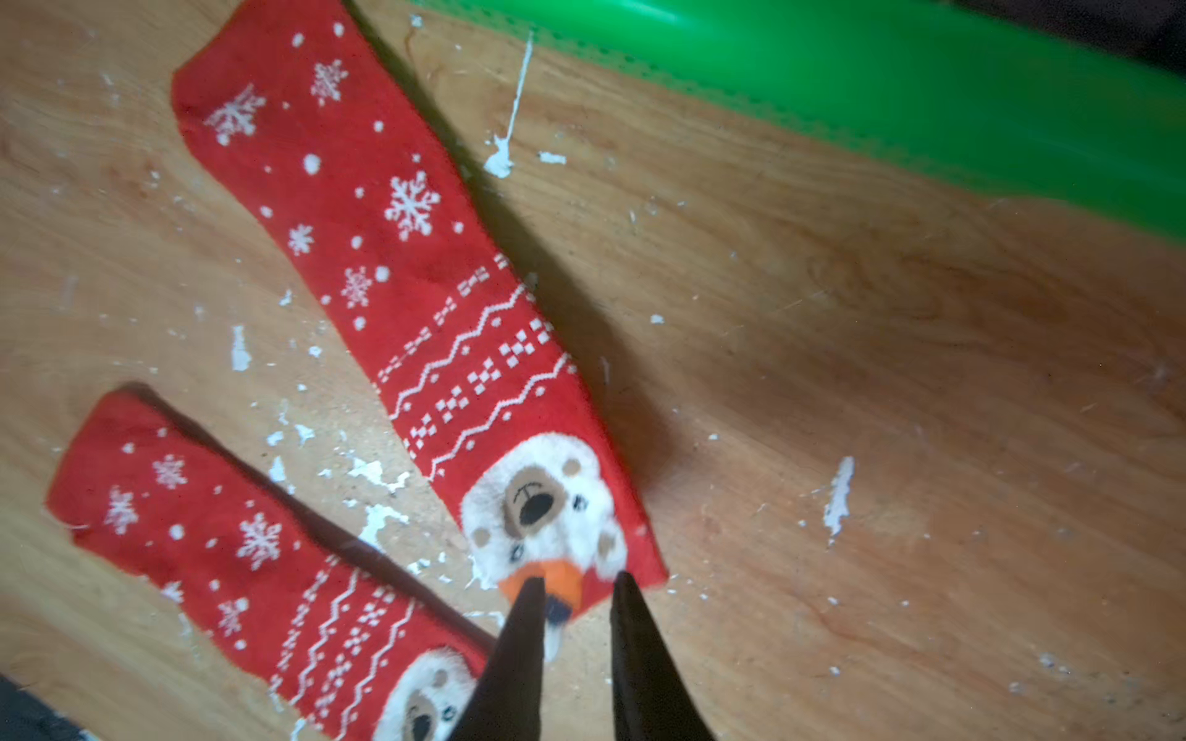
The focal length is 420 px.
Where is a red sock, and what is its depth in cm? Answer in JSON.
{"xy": [302, 127], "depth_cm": 16.5}
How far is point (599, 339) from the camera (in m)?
0.161
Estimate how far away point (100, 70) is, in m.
0.182
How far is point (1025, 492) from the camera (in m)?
0.144
